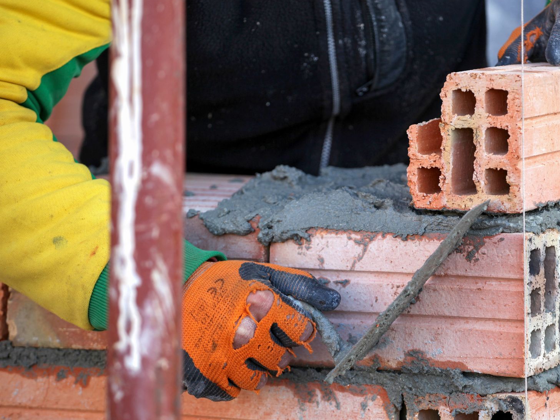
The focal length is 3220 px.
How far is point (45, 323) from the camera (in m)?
2.93
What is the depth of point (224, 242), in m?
2.91
